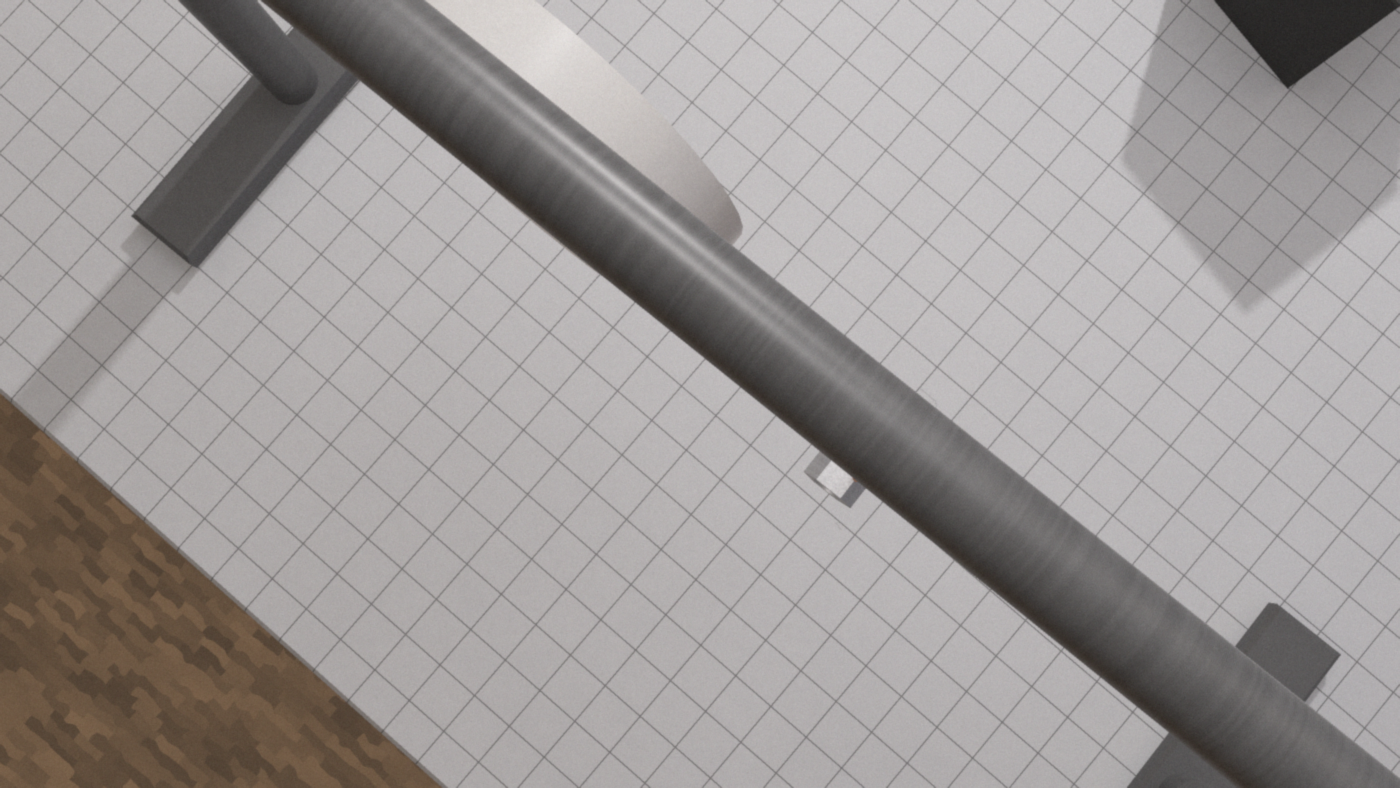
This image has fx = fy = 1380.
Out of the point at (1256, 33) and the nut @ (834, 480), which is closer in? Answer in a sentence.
That's the nut @ (834, 480).
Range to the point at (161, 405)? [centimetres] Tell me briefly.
Roughly 53.6 cm from the viewpoint.
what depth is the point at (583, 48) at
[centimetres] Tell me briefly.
Roughly 26.1 cm.
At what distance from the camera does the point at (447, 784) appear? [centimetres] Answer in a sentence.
The depth is 52.3 cm.
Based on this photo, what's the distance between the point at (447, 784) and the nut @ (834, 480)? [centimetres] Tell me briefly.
Somewhere around 25.8 cm.
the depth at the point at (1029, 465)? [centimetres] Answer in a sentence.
I'd say 53.4 cm.
